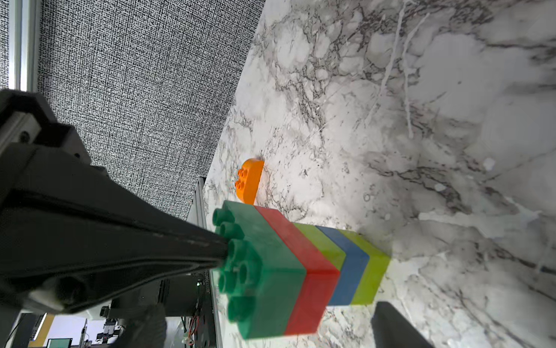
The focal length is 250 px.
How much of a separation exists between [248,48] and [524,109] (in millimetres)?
568

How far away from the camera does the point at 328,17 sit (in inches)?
11.08

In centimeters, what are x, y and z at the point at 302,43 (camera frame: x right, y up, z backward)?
(3.0, 15.5, -32.6)

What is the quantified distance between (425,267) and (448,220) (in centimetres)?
2.6

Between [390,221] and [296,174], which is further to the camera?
[296,174]

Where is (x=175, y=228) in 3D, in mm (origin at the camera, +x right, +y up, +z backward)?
(-44, -22, -105)

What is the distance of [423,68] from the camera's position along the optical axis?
167 mm

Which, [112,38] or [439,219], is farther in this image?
[112,38]

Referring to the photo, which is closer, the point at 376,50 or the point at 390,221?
the point at 390,221

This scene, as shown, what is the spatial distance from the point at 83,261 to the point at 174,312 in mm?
401

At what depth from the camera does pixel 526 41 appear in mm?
123

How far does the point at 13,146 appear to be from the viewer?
0.316 ft

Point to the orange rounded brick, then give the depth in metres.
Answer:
(248, 179), 0.347 metres

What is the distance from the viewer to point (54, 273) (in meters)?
0.08

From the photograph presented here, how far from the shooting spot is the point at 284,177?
294 millimetres

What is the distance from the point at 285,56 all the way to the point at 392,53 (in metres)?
0.20

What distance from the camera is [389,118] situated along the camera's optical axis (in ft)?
0.60

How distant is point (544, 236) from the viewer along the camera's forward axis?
0.10m

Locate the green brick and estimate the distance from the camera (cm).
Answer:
(266, 272), 9.8 cm
